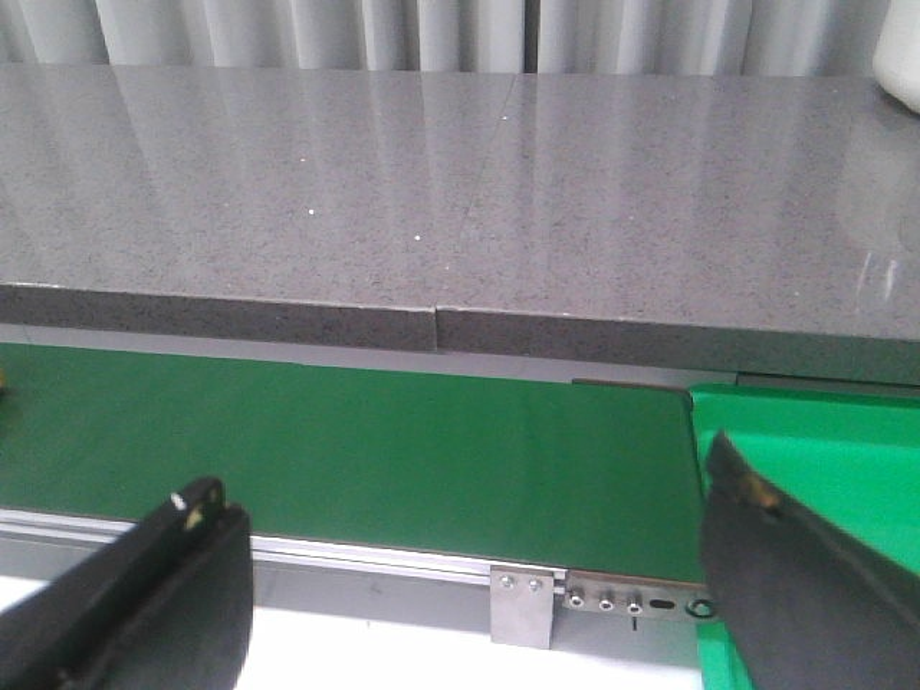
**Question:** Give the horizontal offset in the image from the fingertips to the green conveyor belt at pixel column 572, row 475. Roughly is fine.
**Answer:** 0.06 m to the right to line up with the green conveyor belt at pixel column 572, row 475.

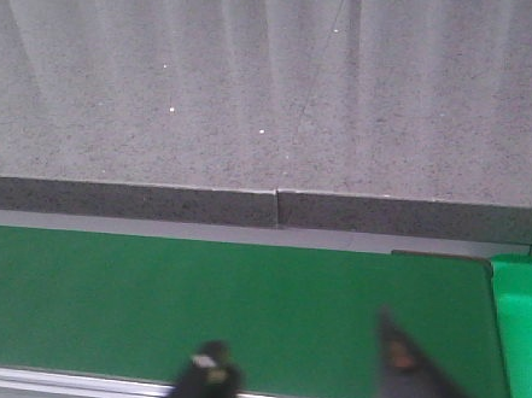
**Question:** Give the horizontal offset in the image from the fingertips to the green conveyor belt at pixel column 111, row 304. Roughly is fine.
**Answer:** 0.14 m to the left to line up with the green conveyor belt at pixel column 111, row 304.

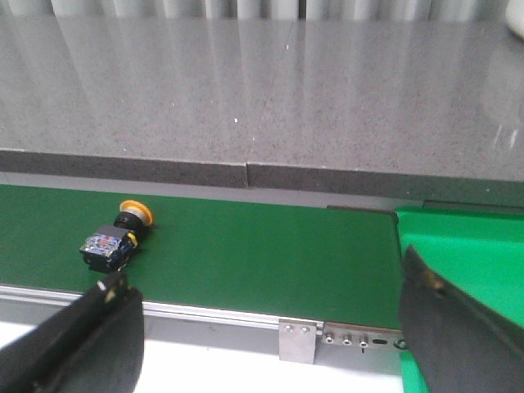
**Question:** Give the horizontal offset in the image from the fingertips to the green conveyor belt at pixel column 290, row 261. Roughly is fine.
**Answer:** 0.03 m to the right to line up with the green conveyor belt at pixel column 290, row 261.

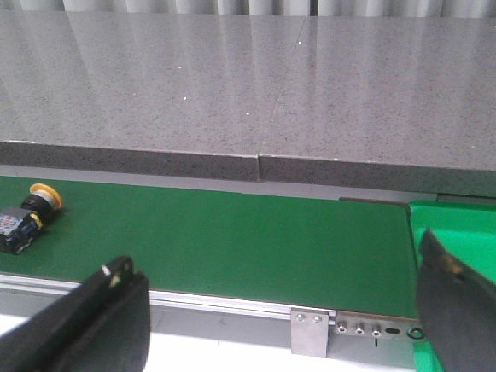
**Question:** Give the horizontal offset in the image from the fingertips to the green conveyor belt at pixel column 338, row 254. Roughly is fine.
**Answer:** 0.06 m to the right to line up with the green conveyor belt at pixel column 338, row 254.

